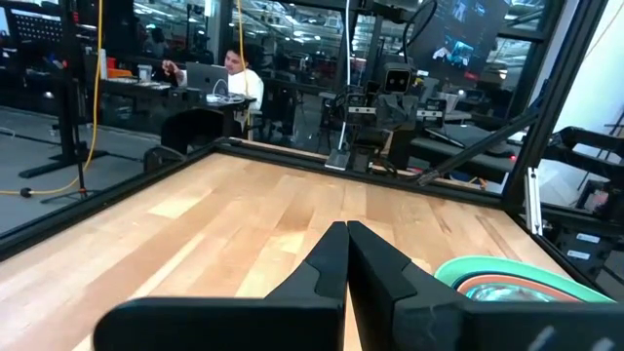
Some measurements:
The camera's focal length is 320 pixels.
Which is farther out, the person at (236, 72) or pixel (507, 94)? pixel (507, 94)
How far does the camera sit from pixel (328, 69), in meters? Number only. 3.36
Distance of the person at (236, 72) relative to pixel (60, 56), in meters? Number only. 1.09
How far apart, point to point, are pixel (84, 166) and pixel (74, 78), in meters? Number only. 0.78
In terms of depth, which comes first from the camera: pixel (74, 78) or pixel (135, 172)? pixel (74, 78)
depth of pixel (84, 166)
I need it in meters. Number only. 2.51
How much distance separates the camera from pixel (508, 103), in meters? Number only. 3.26
